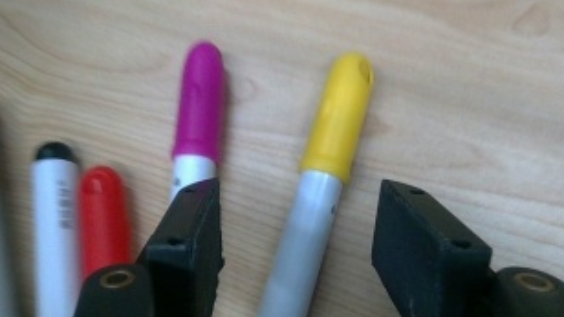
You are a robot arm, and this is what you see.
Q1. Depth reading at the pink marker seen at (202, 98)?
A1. 0.141 meters

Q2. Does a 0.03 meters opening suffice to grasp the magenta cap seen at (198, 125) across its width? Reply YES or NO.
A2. YES

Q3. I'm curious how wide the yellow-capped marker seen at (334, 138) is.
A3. 0.016 meters

